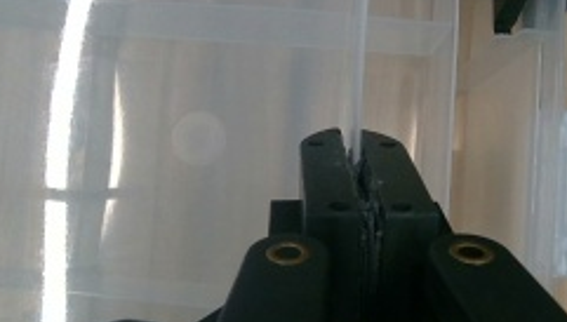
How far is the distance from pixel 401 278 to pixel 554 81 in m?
0.14

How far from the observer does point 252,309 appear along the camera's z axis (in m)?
0.07

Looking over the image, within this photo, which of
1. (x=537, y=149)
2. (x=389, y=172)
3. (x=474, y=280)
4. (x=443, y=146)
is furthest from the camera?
(x=443, y=146)

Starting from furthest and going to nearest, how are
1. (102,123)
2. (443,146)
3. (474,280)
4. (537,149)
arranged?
(443,146) → (102,123) → (537,149) → (474,280)

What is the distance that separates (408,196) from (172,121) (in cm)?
18.9

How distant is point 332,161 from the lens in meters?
0.11

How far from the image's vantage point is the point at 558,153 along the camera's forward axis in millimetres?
185

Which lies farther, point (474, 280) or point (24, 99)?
point (24, 99)

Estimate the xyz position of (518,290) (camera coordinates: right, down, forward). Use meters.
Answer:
(0.031, 0.017, 0.065)

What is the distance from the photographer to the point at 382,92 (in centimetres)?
29.0

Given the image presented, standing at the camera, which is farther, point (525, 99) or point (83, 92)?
point (83, 92)

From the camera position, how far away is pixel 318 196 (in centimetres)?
9.0

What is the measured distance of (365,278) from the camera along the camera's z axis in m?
0.09

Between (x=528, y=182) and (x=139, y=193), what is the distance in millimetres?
177

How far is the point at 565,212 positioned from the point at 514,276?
0.14 m

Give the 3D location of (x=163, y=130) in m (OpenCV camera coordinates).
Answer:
(-0.059, -0.015, 0.259)

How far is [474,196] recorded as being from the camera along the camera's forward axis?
283mm

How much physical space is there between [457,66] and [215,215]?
0.16 meters

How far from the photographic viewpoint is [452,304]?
0.07m

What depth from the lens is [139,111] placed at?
0.26 m

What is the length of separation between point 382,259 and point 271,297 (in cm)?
2.4

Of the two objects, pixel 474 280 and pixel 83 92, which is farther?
pixel 83 92

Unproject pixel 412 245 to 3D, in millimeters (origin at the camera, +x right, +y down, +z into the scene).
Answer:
(21, 14, 82)
